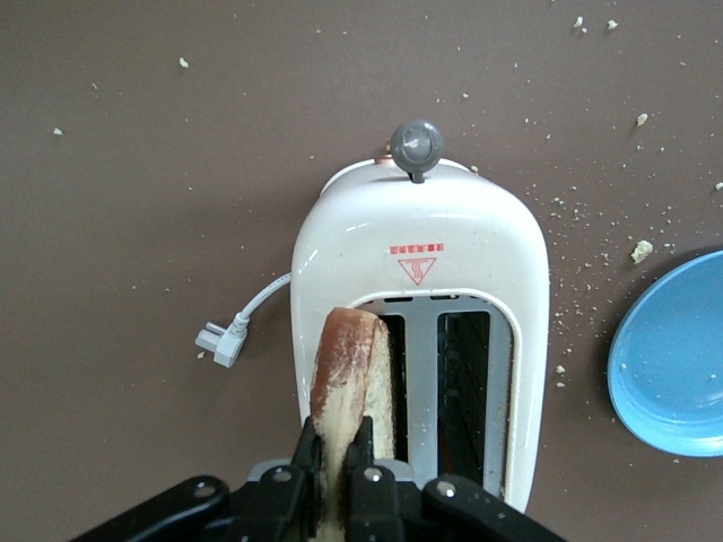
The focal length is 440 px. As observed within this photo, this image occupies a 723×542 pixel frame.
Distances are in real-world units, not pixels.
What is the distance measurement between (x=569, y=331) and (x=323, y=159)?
0.844 feet

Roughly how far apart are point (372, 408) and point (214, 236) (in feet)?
0.74

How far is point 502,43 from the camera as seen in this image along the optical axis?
31.4 cm

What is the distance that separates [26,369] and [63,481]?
12.8 cm

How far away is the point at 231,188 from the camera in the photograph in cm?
34.7

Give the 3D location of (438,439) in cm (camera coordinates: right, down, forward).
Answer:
(4.0, 9.0, 24.0)

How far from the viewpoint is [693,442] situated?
0.40 m

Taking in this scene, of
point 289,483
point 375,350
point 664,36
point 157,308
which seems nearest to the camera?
point 289,483

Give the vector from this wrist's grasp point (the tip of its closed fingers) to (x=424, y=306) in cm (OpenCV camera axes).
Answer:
(3.8, -4.8, 4.4)

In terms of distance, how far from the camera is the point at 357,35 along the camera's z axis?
313 millimetres

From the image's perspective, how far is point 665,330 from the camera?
1.231 ft

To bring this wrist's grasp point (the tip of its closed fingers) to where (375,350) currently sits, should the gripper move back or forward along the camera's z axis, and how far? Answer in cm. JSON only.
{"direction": "forward", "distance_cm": 3.4}

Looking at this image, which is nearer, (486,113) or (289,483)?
(289,483)

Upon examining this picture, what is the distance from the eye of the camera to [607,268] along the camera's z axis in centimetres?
36.4

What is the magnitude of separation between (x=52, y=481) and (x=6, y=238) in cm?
25.3

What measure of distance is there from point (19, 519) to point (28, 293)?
0.859 ft

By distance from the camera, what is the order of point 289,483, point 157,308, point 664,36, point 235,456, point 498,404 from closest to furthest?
point 289,483, point 498,404, point 664,36, point 157,308, point 235,456

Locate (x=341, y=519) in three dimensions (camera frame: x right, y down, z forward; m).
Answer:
(-0.007, 0.073, 0.130)

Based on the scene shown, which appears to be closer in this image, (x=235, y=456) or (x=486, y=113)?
(x=486, y=113)

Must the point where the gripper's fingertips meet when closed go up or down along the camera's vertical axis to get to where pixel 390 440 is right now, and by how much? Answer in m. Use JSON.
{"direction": "down", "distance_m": 0.020}

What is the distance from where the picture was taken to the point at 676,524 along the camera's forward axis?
1.476 feet

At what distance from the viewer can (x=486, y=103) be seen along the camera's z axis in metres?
0.33

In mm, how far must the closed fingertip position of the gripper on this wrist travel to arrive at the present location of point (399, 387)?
69

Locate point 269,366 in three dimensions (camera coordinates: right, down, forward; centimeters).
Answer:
(-8.7, 8.2, 39.5)

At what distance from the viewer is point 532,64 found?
31.8 cm

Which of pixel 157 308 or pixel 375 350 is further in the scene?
pixel 157 308

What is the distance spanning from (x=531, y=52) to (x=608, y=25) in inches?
2.18
